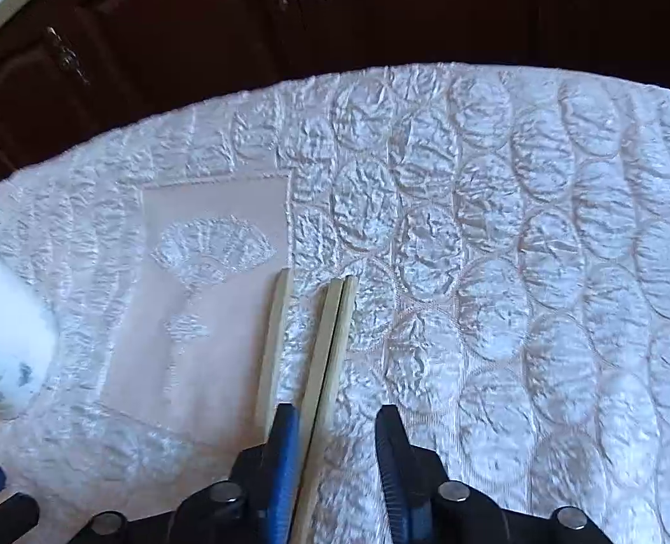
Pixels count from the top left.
As for pixel column 77, row 119 and pixel column 575, row 419, the farther away is pixel column 77, row 119.
Pixel column 516, row 455 lies at roughly 11.7 cm from the camera.
Measured from the camera, pixel column 329, row 68 is 56.5 cm away.
In this image, the depth of pixel column 289, row 229 is roughly 18.5 cm.
From the viewpoint of this photo, pixel column 347, row 135 is 17.8 cm away.
Looking through the camera, pixel column 441, row 52 is about 51.7 cm away.
A string stretched from pixel column 347, row 135 to pixel column 329, row 68 would measure 46.6 cm.
